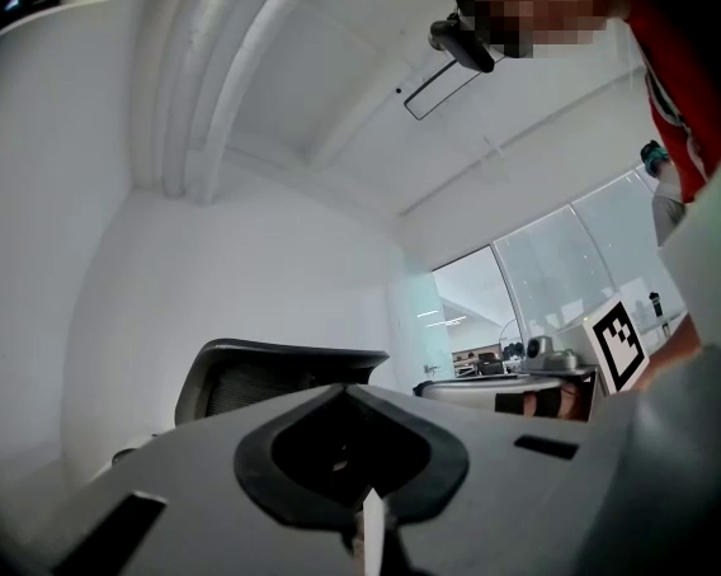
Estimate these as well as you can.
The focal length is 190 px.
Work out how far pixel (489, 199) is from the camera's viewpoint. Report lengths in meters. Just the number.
2.306
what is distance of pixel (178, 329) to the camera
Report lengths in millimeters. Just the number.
763
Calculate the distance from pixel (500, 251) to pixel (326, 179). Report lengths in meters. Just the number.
2.396
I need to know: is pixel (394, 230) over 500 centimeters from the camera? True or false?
false
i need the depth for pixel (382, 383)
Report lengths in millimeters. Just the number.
1551
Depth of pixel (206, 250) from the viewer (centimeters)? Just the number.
101.0
